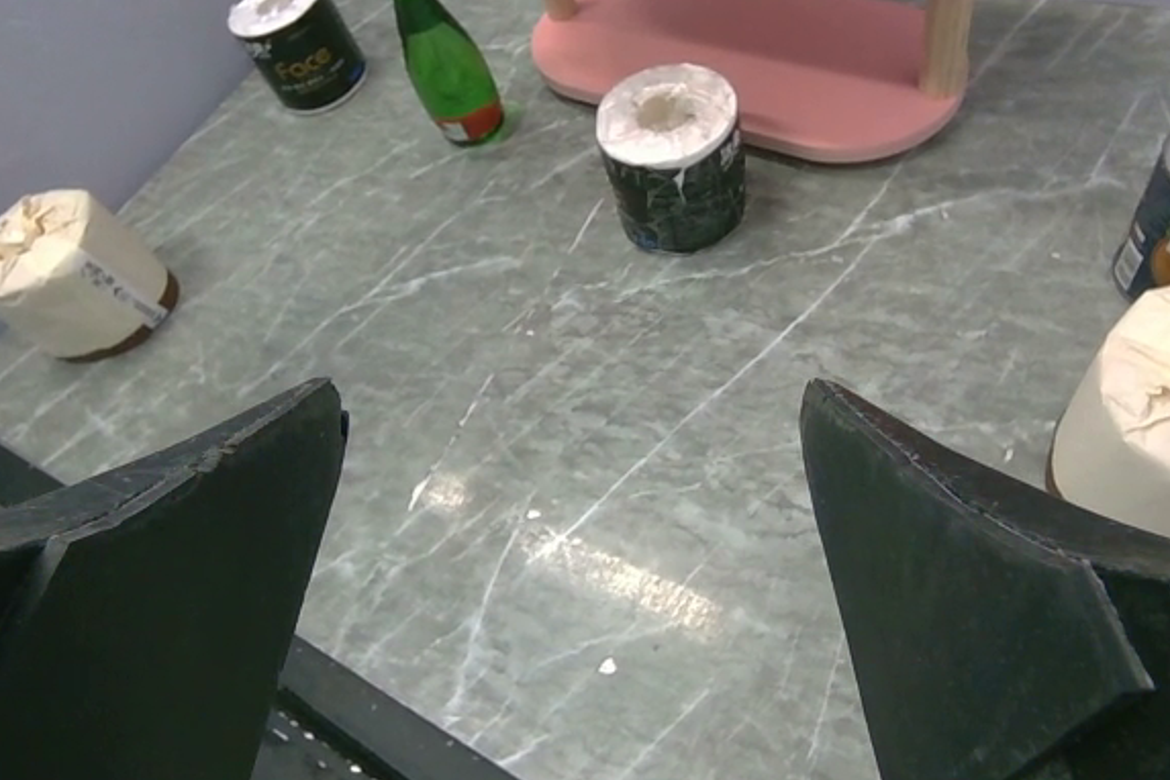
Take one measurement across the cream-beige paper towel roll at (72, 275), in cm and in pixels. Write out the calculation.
Physical span: about 12.0 cm
Edge pixels: (24, 335), (117, 221)
Span in the image = sqrt((117 - 24)^2 + (335 - 221)^2) = 147 px
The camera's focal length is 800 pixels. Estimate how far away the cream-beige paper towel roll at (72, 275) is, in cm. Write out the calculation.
Depth = focal length * physical span / span in the image = 800 * 12.0 / 147 = 65.3 cm
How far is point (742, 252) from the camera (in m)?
0.601
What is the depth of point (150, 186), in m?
0.841
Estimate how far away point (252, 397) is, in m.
0.639
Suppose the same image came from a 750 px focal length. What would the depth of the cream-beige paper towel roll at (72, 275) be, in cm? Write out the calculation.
Depth = focal length * physical span / span in the image = 750 * 12.0 / 147 = 61.2 cm
